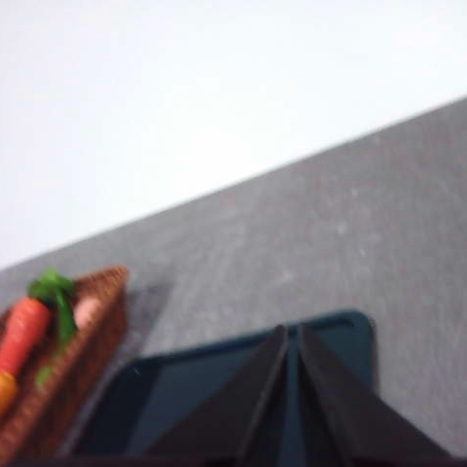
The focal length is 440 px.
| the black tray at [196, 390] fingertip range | 0.284 m |
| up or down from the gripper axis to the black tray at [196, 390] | down |
